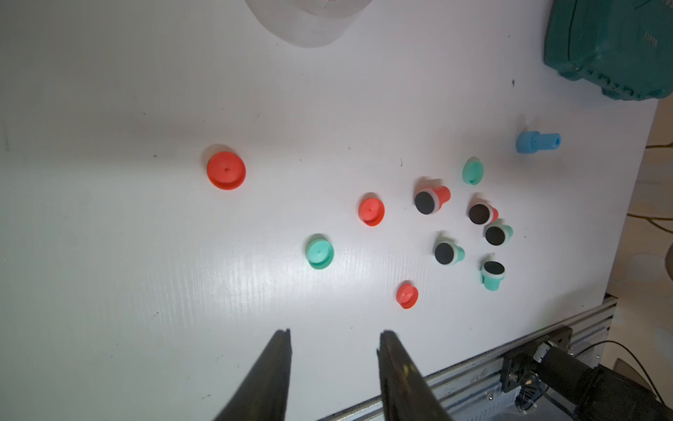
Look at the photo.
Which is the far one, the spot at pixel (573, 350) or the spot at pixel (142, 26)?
the spot at pixel (573, 350)
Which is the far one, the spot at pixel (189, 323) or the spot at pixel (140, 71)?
the spot at pixel (189, 323)
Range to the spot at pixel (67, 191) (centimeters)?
14.7 centimeters
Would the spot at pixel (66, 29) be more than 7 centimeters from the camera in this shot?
yes
